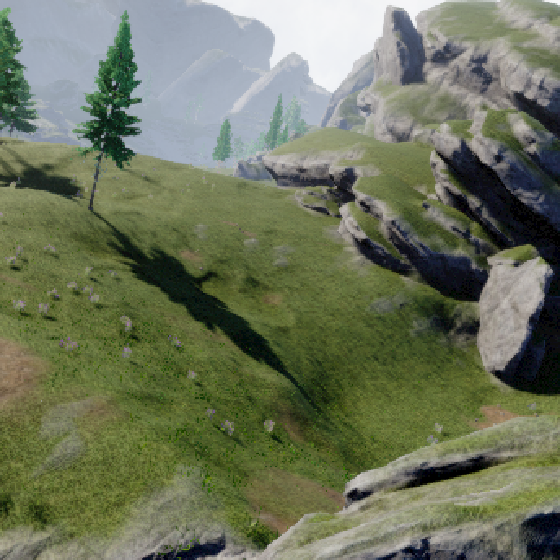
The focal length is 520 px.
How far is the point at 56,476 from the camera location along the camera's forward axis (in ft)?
55.9

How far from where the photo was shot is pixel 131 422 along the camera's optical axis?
1930 centimetres

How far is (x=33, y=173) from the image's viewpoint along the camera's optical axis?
1944 inches

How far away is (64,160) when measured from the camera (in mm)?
54000

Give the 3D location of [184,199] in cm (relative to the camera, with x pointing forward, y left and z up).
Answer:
(5163, 962, 831)

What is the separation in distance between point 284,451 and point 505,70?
202 feet

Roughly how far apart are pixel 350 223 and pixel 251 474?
3178 cm

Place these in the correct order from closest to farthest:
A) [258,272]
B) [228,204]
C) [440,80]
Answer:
[258,272]
[228,204]
[440,80]

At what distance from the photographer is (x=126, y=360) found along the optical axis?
24996mm

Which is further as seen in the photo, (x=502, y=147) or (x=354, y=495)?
(x=502, y=147)

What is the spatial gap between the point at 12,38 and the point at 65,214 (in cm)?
2397

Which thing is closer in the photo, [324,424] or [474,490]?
[474,490]

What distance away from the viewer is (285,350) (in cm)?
3563

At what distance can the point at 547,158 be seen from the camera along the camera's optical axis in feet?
143

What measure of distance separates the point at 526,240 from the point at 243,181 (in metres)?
31.6

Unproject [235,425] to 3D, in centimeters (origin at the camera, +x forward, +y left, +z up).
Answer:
(2493, 207, -647)

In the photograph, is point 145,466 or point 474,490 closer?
point 474,490

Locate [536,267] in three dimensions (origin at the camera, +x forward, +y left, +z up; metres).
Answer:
(40.34, -19.61, 1.16)

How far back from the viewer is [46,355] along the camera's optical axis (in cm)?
2169

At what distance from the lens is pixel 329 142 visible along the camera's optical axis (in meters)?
66.3

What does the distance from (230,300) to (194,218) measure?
11.7 meters

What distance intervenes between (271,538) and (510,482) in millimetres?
8403

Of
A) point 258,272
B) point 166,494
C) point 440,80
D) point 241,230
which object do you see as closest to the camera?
point 166,494
